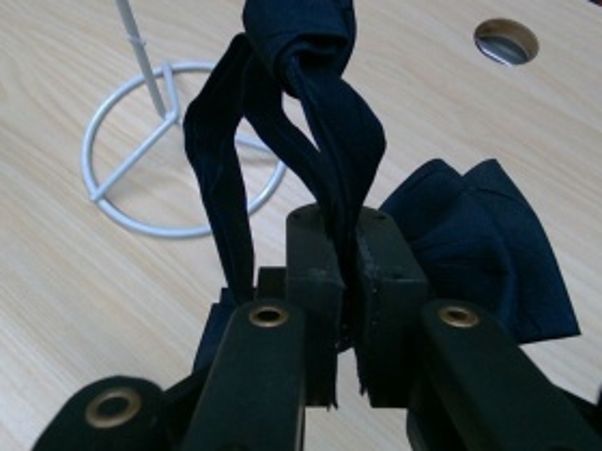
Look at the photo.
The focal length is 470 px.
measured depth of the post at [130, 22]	224 millimetres
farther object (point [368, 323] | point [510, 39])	Point [510, 39]
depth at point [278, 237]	284 millimetres
